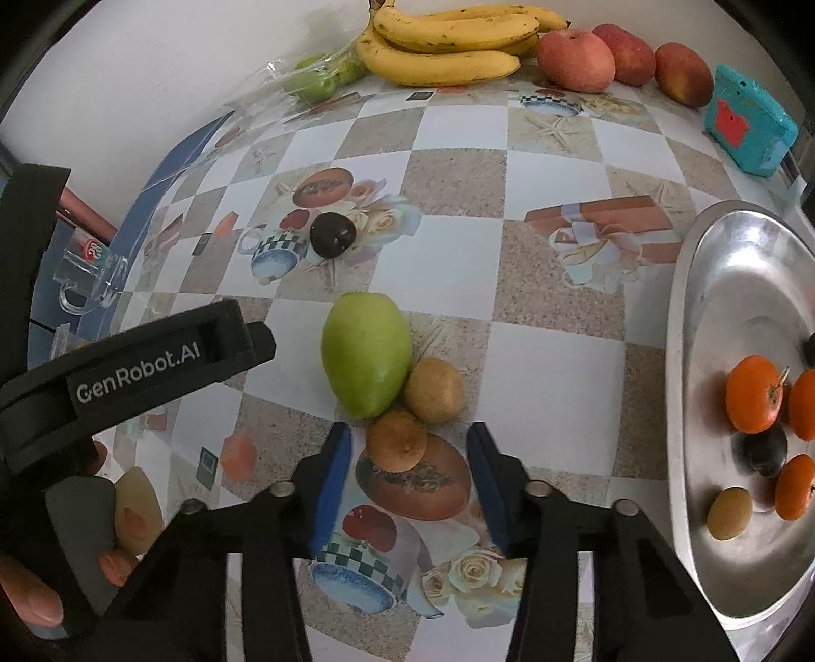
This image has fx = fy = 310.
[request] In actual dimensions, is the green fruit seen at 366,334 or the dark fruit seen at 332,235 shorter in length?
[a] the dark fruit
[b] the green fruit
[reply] a
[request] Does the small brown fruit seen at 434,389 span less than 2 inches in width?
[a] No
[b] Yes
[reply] b
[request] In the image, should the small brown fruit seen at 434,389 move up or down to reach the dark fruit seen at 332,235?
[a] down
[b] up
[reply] b
